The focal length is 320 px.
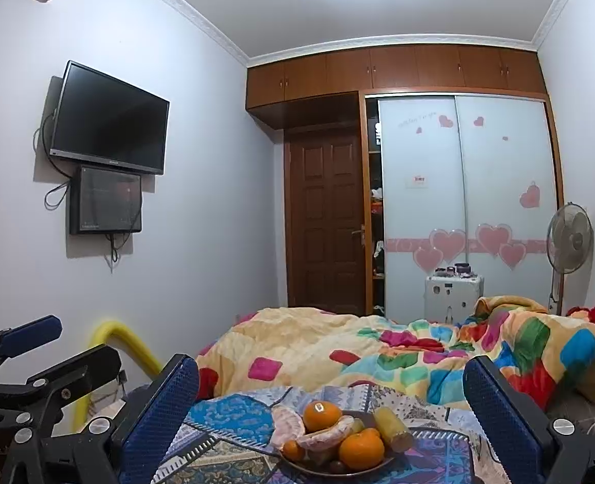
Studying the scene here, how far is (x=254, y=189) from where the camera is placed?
2.861 metres

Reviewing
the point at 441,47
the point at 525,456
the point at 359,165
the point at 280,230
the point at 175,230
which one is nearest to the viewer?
the point at 525,456

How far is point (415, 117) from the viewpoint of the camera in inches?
86.89

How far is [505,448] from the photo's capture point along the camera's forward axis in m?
0.064

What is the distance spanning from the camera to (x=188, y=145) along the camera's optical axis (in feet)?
6.428

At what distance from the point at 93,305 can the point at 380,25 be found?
2.677 meters

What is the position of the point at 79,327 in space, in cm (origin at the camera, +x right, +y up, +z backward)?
(-99.1, -34.7, -113.4)

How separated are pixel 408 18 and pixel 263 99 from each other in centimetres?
140.9

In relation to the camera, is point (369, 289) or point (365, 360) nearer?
point (365, 360)

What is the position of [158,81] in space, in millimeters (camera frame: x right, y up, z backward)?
(-865, 991, -1629)

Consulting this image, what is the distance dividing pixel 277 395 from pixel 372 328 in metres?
0.574

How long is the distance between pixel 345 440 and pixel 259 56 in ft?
9.885

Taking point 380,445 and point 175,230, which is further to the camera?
point 175,230

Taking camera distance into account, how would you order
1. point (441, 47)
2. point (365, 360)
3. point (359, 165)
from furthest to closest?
point (359, 165), point (441, 47), point (365, 360)

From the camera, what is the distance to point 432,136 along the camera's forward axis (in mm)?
2158

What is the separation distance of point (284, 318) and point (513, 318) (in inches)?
31.12

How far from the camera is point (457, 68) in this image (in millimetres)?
2021

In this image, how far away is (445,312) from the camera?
1769 millimetres

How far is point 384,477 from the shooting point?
0.330 meters

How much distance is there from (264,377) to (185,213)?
4.601 feet

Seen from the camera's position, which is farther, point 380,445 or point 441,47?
point 441,47

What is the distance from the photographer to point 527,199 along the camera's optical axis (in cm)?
187.3

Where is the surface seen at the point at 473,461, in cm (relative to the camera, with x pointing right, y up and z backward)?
(25.3, -31.7, -32.6)
